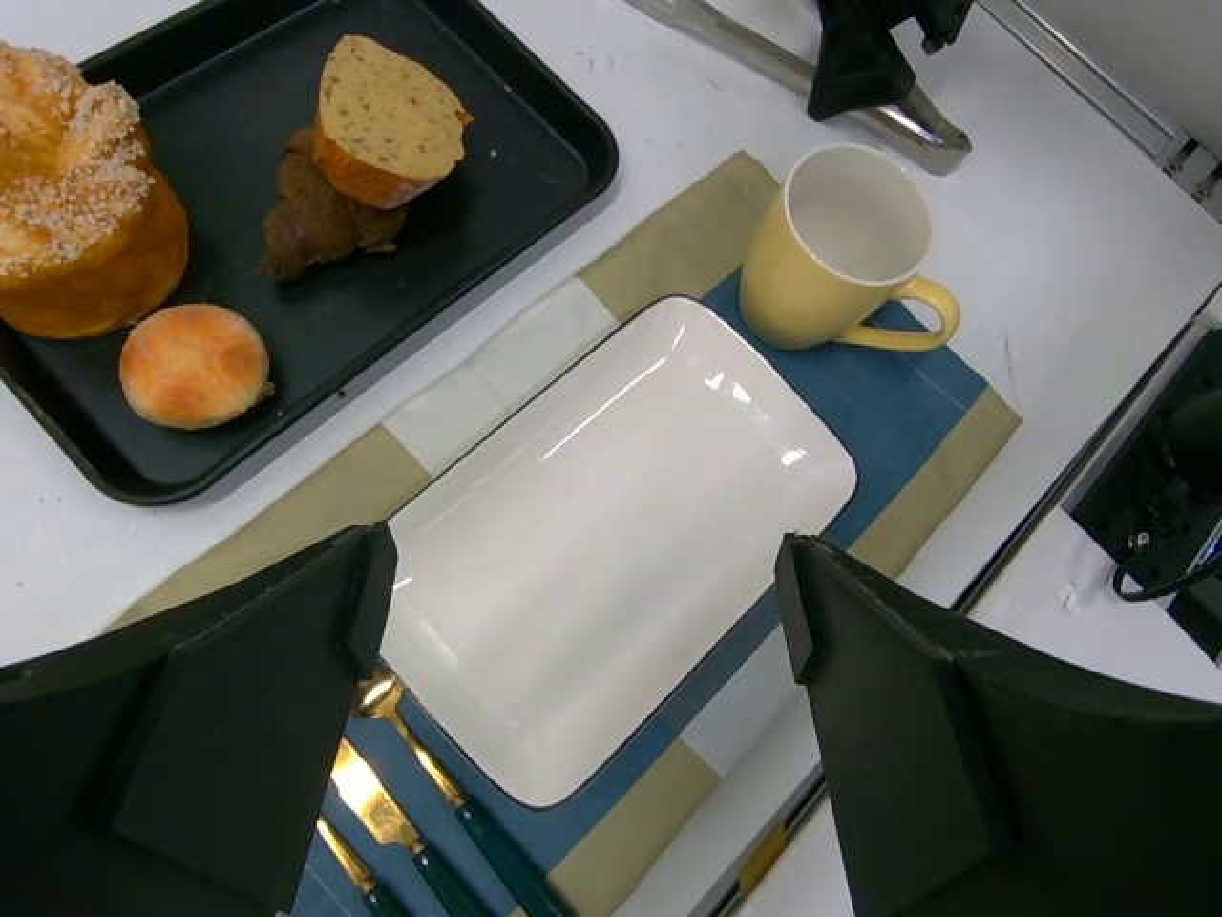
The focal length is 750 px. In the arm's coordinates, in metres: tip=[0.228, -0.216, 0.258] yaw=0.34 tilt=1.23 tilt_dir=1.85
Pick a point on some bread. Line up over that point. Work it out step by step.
Bread: pixel (392, 123)
Where the gripper would land: (519, 657)
Offset right in the picture ≈ -0.081 m
Offset up in the picture ≈ 0.260 m
Picture right, in the arm's axes = (cos(yaw), sin(yaw)) = (cos(0.34), sin(0.34)) = (0.943, 0.333)
Picture up, in the arm's axes = (-sin(yaw), cos(yaw)) = (-0.333, 0.943)
Move = offset right · picture right + offset up · picture up = -0.081 · (0.943, 0.333) + 0.260 · (-0.333, 0.943) = (-0.163, 0.218) m
New position = tip + move = (0.228, -0.216) + (-0.163, 0.218) = (0.065, 0.002) m
Distance to move = √((-0.163)² + 0.218²) = 0.272 m
Lined up before the move (within 0.02 m)? 0.272 ≥ 0.02, so no
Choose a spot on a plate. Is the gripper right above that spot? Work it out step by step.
Plate: pixel (587, 553)
Where the gripper would land: (519, 657)
Offset right in the picture ≈ 0.032 m
Offset up in the picture ≈ 0.052 m
Picture right, in the arm's axes = (cos(yaw), sin(yaw)) = (cos(0.34), sin(0.34)) = (0.943, 0.333)
Picture up, in the arm's axes = (-sin(yaw), cos(yaw)) = (-0.333, 0.943)
Move = offset right · picture right + offset up · picture up = 0.032 · (0.943, 0.333) + 0.052 · (-0.333, 0.943) = (0.013, 0.060) m
New position = tip + move = (0.228, -0.216) + (0.013, 0.060) = (0.241, -0.156) m
Distance to move = √(0.013² + 0.060²) = 0.061 m
Lined up (within 0.02 m)? 0.061 ≥ 0.02, so no
